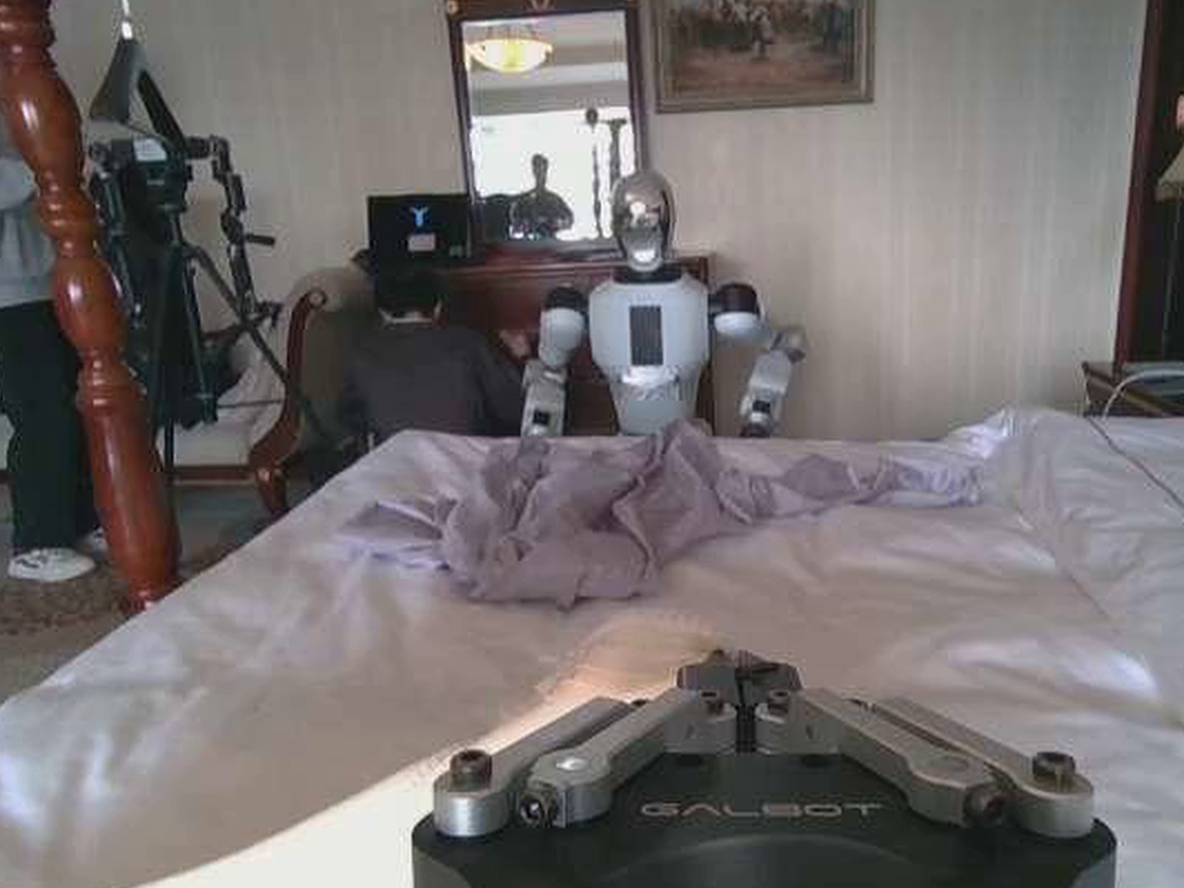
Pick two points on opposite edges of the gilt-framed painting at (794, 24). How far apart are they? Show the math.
Actual span ≈ 78.2 cm
Opposite edges: (655, 24), (871, 24)
Span in the image = 871 − 655 = 216 px
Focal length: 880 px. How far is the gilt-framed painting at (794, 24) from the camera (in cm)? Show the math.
Distance = focal length × actual span ÷ span in the image = 880 × 78.2 ÷ 216 = 318.6 cm
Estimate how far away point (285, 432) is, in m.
2.916
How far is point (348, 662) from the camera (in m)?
0.823
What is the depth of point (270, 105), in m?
3.336
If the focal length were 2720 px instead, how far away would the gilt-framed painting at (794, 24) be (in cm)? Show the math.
Distance = focal length × actual span ÷ span in the image = 2720 × 78.2 ÷ 216 = 984.7 cm
